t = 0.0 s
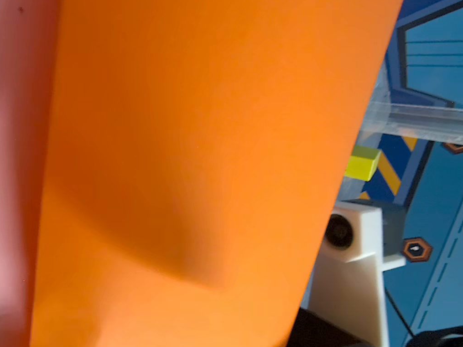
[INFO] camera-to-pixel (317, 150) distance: 12.1 cm
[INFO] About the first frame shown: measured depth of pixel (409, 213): 71.2 cm
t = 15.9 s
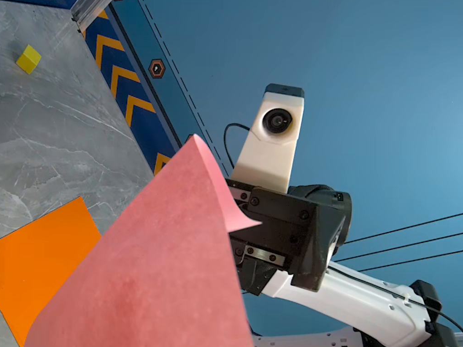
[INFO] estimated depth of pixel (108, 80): 81.2 cm
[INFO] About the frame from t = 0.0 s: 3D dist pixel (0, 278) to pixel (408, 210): 75.1 cm
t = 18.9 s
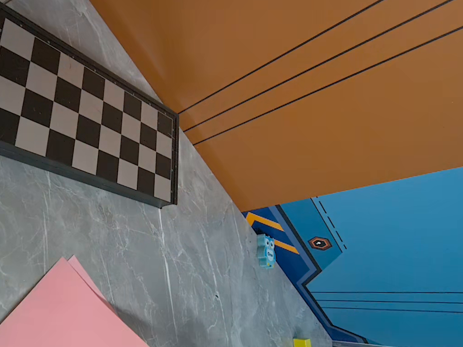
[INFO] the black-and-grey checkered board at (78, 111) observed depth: 37.0 cm
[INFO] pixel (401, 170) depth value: 60.7 cm
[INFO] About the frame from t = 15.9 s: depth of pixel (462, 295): 76.7 cm
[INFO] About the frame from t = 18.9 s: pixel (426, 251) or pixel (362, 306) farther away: pixel (362, 306)
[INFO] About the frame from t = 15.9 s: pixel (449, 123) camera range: 68.7 cm
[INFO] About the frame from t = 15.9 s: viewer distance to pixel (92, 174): 57.5 cm
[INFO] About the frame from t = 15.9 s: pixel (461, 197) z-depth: 71.7 cm
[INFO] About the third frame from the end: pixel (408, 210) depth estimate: 71.3 cm
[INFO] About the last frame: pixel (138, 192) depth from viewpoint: 43.2 cm
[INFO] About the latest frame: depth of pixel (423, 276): 77.0 cm
